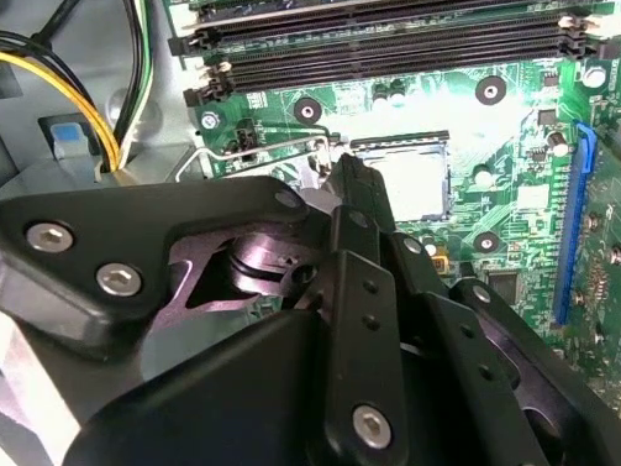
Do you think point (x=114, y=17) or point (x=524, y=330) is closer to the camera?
point (x=524, y=330)
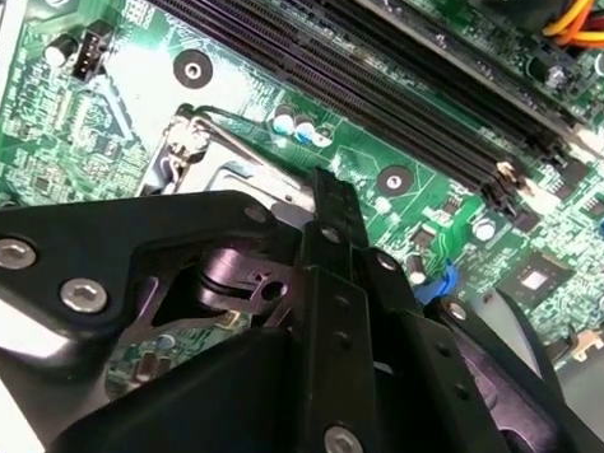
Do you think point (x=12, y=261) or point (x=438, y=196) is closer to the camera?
point (x=12, y=261)
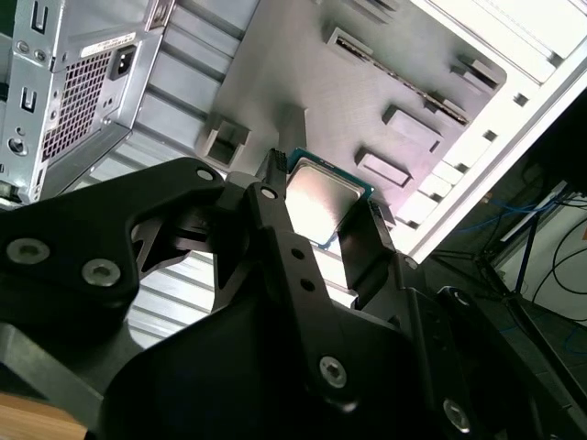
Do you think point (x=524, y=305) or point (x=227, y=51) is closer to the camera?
point (x=227, y=51)
